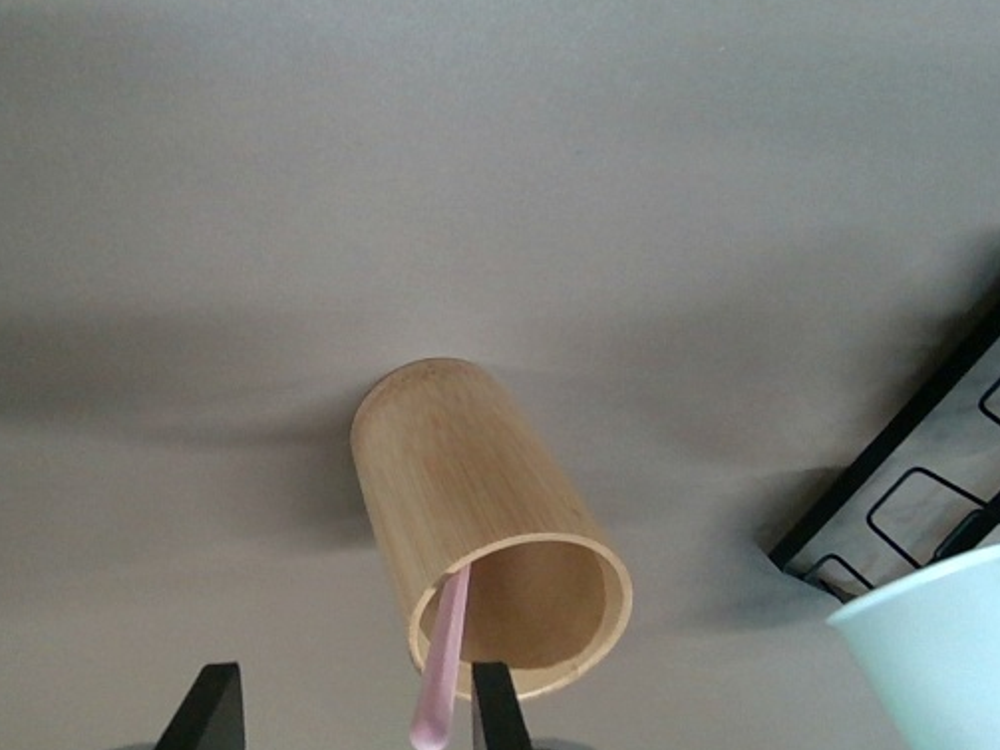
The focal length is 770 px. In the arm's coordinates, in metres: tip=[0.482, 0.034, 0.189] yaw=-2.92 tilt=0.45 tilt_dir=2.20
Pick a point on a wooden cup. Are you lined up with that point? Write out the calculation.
Wooden cup: pixel (464, 484)
Going straight down, the gripper lands at: (290, 335)
Error right in the image ≈ 0.052 m
Error up in the image ≈ -0.021 m
Image right, in the arm's axes = (cos(yaw), sin(yaw)) = (cos(-2.92), sin(-2.92)) = (-0.976, -0.220)
Image up, in the arm's axes = (-sin(yaw), cos(yaw)) = (0.220, -0.976)
Move = error right × image right + error up × image up = 0.052 × (-0.976, -0.220) + (-0.021) × (0.220, -0.976) = (-0.055, 0.009) m
Target = tip + move = (0.482, 0.034) + (-0.055, 0.009) = (0.427, 0.043) m
Distance to move = √((-0.055)² + 0.009²) = 0.056 m
Lined up (within 0.02 m)? 0.056 ≥ 0.02, so no
